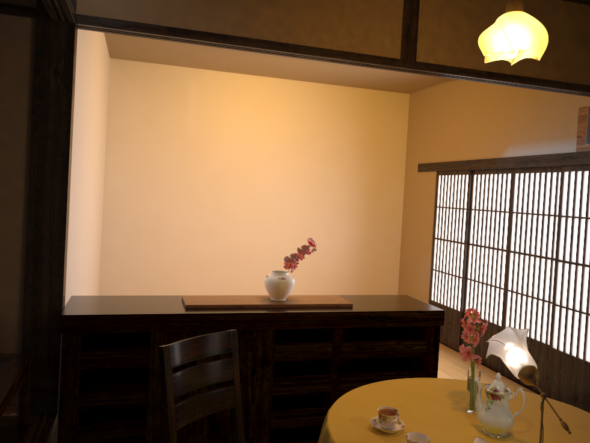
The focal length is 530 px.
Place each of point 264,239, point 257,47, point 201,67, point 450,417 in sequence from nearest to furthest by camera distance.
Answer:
point 450,417 < point 257,47 < point 201,67 < point 264,239

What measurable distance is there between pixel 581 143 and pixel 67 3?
3.88 m

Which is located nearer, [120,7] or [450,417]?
[450,417]

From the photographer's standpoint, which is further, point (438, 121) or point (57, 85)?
point (438, 121)

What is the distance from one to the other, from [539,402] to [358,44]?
7.07ft

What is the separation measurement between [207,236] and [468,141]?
323 centimetres

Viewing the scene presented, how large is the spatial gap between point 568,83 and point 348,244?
12.6 feet

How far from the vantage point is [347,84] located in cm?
675

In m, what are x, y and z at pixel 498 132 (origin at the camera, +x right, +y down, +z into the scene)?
(2.05, -0.89, 5.33)

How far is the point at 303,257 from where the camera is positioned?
10.9 feet

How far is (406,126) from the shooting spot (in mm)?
7148

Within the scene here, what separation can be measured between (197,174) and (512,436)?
490cm

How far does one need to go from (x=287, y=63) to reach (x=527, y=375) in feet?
15.3

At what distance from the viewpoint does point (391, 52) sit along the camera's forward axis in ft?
10.5

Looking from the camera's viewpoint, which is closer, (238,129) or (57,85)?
(57,85)

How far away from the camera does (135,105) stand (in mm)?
6159

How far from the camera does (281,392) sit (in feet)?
10.00

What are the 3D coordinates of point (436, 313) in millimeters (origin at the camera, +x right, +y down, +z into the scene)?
(866, 565, 3277)

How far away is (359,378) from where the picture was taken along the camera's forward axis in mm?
3178

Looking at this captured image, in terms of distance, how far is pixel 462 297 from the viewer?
5868 mm

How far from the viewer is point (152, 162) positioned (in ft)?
20.5

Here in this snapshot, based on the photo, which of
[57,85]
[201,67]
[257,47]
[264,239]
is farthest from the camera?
[264,239]

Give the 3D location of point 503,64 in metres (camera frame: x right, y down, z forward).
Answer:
(1.36, -1.02, 3.43)
